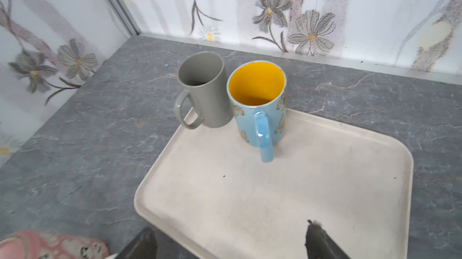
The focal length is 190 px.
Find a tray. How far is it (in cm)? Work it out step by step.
Position in the image: (234, 206)
Edge pixels: (134, 197), (409, 216)
Apparent size = √((409 − 134)² + (216 − 197)²) = 276 px
Physical size ≈ 40.4 cm
Depth = focal length × physical size ÷ apparent size = 190 × 40.4 ÷ 276 = 27.8 cm
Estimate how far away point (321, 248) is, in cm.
7.8
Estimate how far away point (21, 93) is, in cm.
49.5
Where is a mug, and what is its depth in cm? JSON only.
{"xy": [202, 76], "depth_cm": 35.9}
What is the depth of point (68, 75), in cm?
57.2
